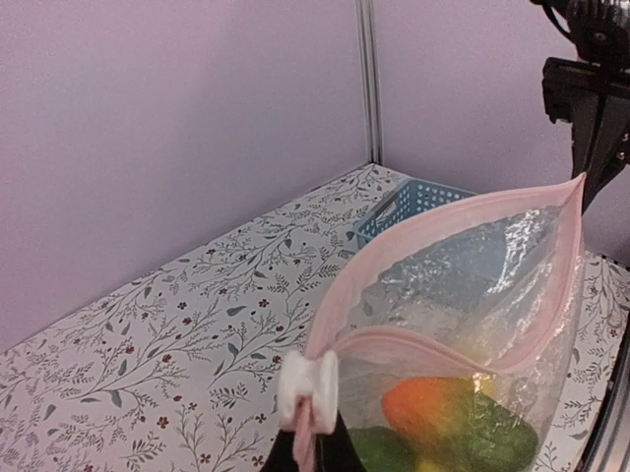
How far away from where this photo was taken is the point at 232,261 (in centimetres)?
61.1

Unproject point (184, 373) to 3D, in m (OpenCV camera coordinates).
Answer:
(-0.175, 0.195, 0.413)

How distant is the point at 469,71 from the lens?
60.9 cm

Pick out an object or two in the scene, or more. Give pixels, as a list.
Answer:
- food [425,407]
- bag [472,270]

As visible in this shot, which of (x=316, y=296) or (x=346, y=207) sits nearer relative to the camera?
(x=316, y=296)

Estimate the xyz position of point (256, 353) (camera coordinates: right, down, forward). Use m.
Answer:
(-0.076, 0.166, 0.434)

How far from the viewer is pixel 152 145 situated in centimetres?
54.0

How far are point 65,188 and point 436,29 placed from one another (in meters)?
0.799

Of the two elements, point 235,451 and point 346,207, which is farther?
point 346,207

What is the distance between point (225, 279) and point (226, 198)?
0.639 ft

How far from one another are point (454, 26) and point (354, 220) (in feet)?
1.566

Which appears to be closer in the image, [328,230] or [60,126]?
[60,126]

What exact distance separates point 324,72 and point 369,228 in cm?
42.0

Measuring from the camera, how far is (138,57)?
0.461 m

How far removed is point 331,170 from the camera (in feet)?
2.786

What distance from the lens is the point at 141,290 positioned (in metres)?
0.566

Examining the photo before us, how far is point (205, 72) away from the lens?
0.551 metres

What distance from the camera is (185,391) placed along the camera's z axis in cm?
38.8
